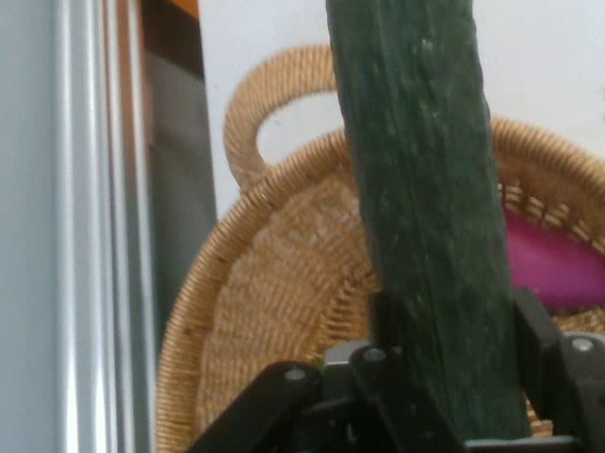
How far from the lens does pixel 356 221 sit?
37.8cm

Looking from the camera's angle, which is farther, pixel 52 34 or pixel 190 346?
pixel 52 34

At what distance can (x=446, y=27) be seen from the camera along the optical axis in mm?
155

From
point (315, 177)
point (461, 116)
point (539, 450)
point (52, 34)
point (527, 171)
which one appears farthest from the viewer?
point (52, 34)

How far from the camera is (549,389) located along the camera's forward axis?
0.146m

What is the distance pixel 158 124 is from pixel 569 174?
58.1 cm

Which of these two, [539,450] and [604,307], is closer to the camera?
[539,450]

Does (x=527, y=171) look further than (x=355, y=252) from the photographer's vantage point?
No

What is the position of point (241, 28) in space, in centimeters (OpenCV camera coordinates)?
(-4.3, -14.0, 49.4)

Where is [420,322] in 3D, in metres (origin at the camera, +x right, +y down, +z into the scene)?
(0.027, 0.022, 0.163)

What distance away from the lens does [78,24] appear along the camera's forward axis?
64.9 cm

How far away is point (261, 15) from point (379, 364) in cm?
40.0

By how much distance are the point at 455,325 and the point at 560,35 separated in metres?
0.268

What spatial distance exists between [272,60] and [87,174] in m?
0.344

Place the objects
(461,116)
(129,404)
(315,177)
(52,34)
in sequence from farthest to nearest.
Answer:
(52,34)
(129,404)
(315,177)
(461,116)

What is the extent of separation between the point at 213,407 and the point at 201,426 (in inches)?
0.45

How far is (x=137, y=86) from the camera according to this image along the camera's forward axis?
2.152 ft

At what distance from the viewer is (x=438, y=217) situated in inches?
6.25

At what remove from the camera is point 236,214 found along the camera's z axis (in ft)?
1.154

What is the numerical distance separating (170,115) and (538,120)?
20.73 inches

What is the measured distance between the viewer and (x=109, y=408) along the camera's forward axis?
0.567m

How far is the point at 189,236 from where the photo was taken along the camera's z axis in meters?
0.785

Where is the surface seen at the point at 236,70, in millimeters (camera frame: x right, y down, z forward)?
(-45, -108, 486)
